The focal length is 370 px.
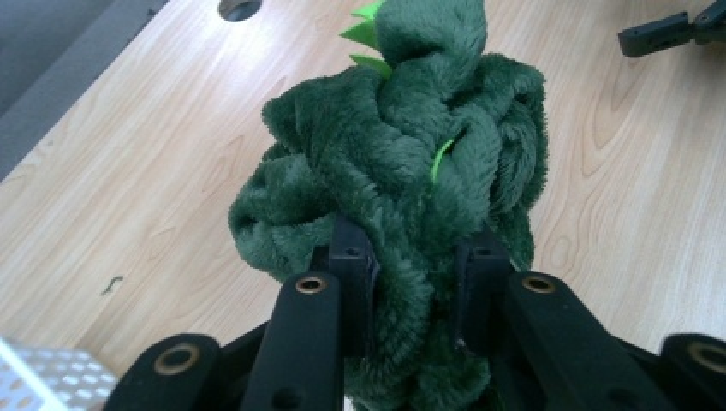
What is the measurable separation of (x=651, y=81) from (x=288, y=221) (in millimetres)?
344

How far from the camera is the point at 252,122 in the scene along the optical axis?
1.107ft

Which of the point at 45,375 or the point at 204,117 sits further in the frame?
the point at 204,117

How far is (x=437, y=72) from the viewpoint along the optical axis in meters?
0.080

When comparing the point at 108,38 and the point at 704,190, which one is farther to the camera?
the point at 108,38

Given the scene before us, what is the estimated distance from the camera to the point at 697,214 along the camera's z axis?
0.859 feet

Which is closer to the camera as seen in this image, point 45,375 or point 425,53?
point 425,53

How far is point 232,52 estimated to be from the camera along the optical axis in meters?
0.371

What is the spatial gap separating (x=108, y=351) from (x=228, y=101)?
0.753 ft

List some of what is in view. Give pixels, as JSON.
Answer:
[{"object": "plush toy", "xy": [403, 161]}]

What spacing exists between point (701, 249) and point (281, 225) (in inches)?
11.64

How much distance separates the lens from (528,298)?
2.60 inches

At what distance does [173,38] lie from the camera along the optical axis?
38.8 cm

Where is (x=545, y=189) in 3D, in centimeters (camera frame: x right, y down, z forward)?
(13.8, -1.3, 28.1)

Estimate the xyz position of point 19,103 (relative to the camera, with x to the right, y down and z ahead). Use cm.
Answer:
(-105.7, -31.4, 113.5)

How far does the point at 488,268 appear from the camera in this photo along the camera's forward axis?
7.6cm

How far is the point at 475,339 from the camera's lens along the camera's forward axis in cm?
7.9

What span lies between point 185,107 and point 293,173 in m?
0.309
